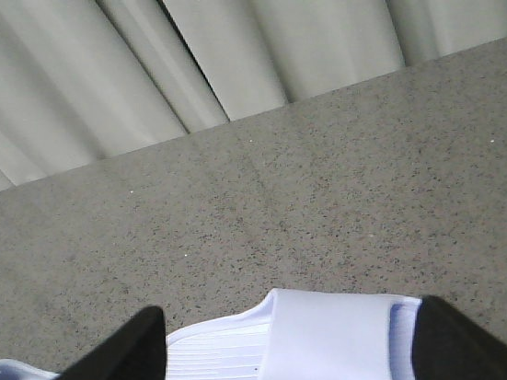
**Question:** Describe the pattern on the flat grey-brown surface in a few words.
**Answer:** Fine, granite-like speckles

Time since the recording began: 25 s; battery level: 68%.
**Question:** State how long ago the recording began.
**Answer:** The recording began 25 s ago.

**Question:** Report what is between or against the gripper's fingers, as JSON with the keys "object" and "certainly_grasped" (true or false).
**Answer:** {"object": "white item with a smooth flat part and a ridged side", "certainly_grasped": false}

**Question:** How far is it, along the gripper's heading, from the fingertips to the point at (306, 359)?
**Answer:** 12.3 cm.

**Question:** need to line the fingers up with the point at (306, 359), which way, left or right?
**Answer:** Right.

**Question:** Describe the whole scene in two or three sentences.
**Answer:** A speckled grey-brown surface fills most of the view, with pale vertical folds or panels behind it. At the bottom is a white item with a smooth flat part and fine ridges on one side. Two dark, blurry gripper fingers reach in from the bottom edge.

